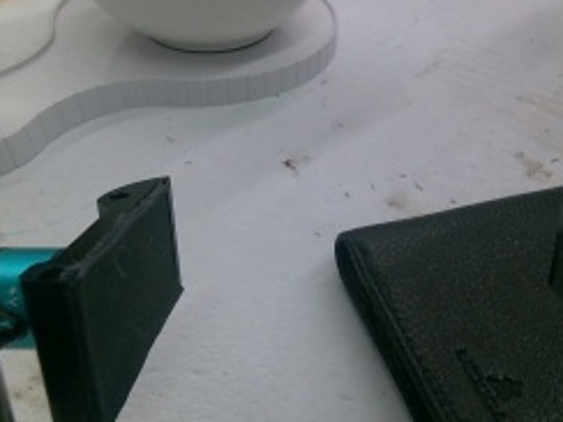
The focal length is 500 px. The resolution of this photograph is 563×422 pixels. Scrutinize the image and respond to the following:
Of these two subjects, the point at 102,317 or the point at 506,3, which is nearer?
the point at 102,317

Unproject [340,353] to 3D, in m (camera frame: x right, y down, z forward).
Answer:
(0.019, 0.045, 0.158)

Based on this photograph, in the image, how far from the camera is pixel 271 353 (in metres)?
0.16

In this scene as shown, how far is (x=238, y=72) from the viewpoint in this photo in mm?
257

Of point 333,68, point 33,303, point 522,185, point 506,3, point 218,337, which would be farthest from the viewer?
point 506,3

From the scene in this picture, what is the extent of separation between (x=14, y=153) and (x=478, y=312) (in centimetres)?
19.3

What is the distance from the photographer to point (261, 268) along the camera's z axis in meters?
0.18

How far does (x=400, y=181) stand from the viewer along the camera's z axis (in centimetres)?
22.0

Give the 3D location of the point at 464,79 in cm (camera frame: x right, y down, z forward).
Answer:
(10.9, -7.8, 28.6)

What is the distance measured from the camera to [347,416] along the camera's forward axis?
0.14 meters

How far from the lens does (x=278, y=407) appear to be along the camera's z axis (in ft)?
0.48

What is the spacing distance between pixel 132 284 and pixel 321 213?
12.8 cm

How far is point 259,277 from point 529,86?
0.693 ft

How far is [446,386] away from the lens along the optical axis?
0.14 m

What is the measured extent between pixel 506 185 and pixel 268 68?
133 mm

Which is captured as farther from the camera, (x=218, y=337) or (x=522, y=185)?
(x=522, y=185)

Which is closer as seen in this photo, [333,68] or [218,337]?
[218,337]

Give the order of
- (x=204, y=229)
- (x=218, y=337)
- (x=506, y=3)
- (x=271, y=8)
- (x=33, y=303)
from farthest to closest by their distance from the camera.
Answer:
1. (x=506, y=3)
2. (x=271, y=8)
3. (x=204, y=229)
4. (x=218, y=337)
5. (x=33, y=303)

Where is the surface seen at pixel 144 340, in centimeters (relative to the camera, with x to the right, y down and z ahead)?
(-2.3, 2.2, 8.6)

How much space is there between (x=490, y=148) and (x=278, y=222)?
4.60 inches

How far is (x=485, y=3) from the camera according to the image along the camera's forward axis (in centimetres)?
37.2

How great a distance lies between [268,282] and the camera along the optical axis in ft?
0.58

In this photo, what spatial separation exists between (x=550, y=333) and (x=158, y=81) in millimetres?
203
